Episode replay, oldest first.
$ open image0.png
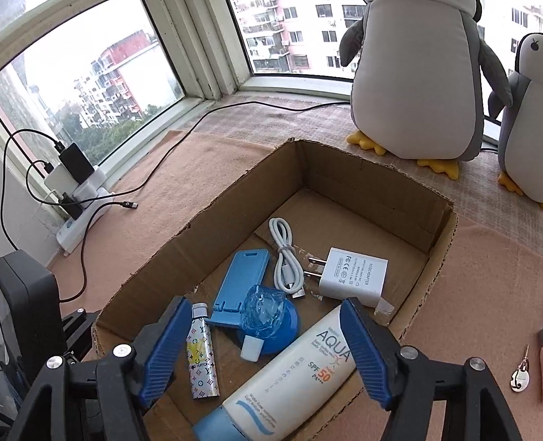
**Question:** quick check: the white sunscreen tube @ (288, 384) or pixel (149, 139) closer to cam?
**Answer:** the white sunscreen tube @ (288, 384)

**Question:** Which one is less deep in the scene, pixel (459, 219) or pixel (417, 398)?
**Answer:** pixel (417, 398)

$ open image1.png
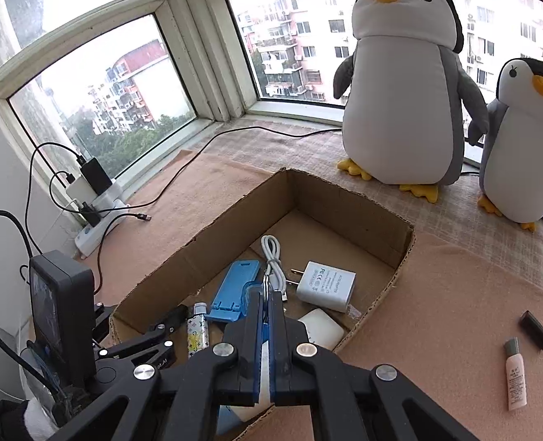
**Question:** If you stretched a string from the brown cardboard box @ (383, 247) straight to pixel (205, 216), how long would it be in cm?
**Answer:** 24.7 cm

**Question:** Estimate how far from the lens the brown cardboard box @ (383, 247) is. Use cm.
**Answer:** 23.7 cm

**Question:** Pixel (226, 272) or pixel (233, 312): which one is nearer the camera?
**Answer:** pixel (233, 312)

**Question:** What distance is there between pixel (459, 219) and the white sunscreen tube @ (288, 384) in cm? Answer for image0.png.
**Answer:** 22.4 cm

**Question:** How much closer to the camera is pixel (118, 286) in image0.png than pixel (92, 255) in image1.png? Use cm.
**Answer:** 11.8 cm

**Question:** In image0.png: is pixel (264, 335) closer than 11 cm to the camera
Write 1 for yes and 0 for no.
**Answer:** 0

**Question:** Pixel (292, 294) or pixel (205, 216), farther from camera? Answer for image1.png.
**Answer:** pixel (205, 216)

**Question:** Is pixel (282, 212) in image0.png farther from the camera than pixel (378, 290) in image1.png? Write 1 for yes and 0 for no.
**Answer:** 1

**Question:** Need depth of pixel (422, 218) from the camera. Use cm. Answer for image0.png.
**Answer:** 18.3 cm

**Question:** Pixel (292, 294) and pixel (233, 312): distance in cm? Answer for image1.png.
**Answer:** 6.2 cm

